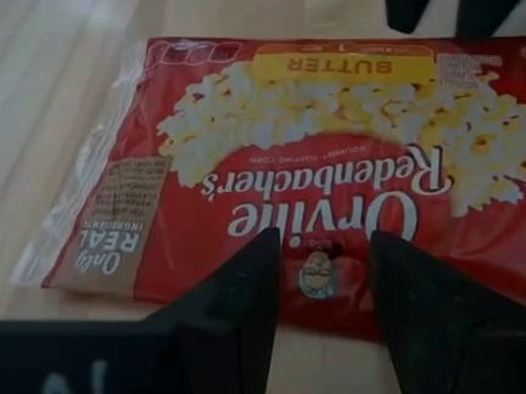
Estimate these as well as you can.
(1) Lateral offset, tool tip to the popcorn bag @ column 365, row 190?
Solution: It comes to 0.9cm to the right.
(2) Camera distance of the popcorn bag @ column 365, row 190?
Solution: The depth is 10.8cm.
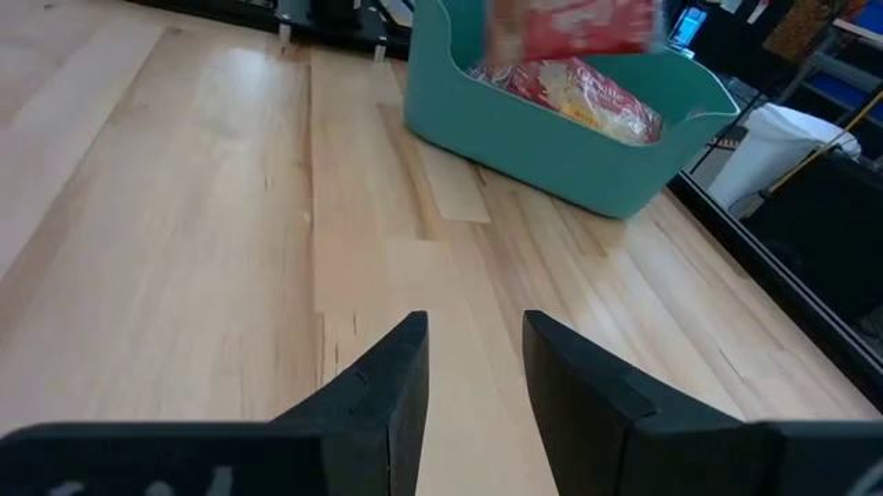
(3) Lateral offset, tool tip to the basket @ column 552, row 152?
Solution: It comes to 8.3cm to the right.
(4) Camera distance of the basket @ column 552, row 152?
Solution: The depth is 36.7cm.
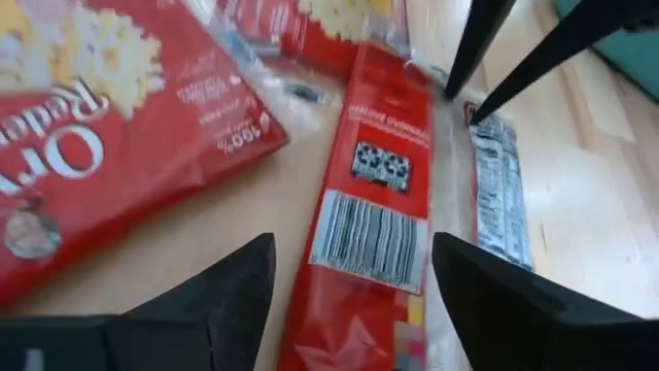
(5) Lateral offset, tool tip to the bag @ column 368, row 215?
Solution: It comes to 0.4cm to the right.
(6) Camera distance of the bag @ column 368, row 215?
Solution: The depth is 12.1cm.
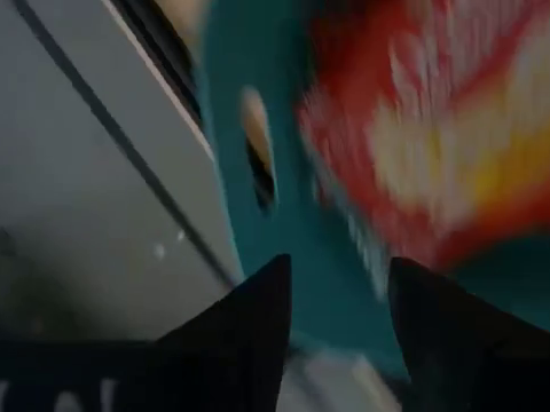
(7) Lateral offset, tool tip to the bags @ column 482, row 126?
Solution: It comes to 6.3cm to the right.
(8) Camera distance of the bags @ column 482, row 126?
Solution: The depth is 16.0cm.
